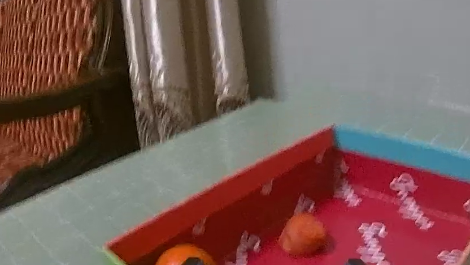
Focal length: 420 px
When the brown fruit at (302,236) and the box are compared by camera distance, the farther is the box.
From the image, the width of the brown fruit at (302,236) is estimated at 3.2 centimetres.
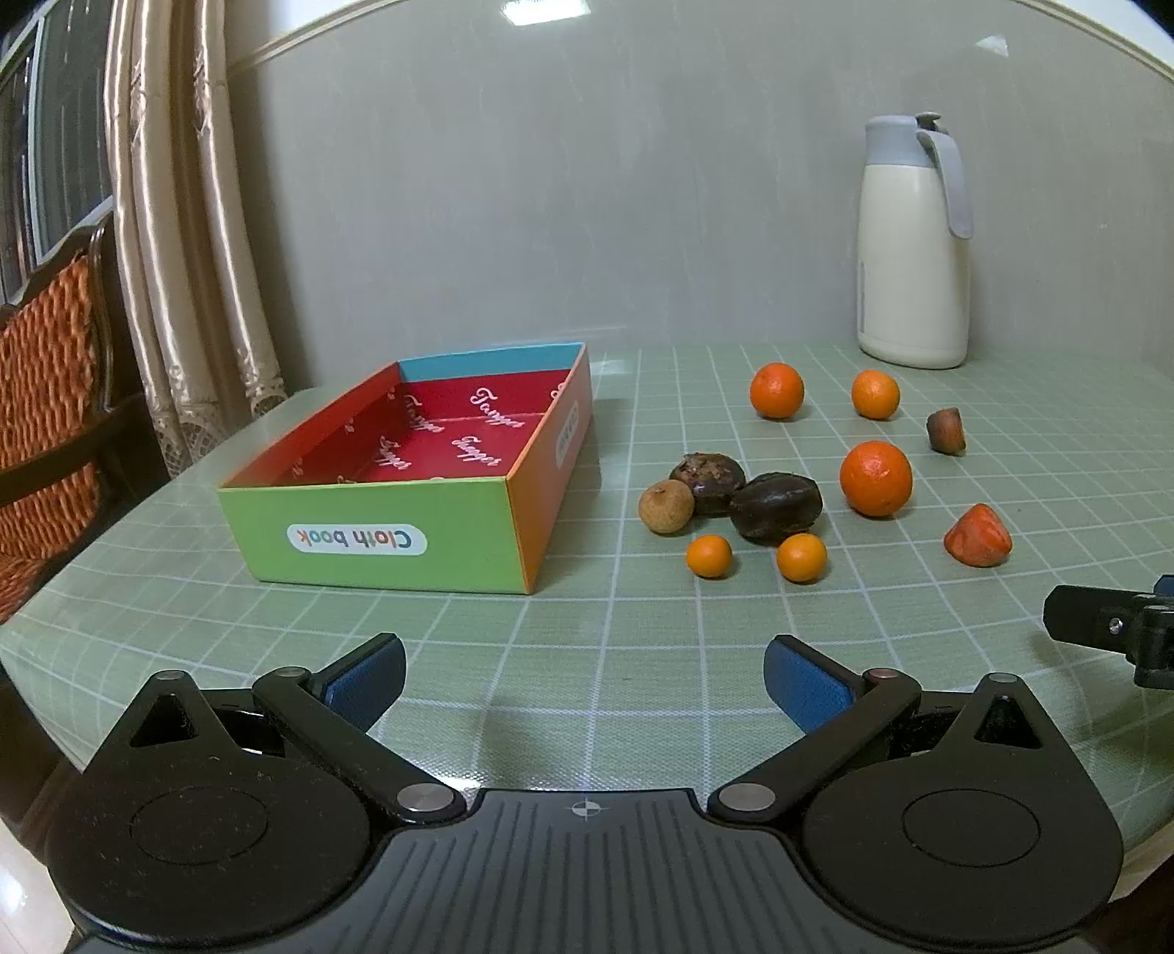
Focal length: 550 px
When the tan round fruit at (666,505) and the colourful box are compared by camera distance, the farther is the tan round fruit.
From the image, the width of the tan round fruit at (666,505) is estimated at 2.7 centimetres.
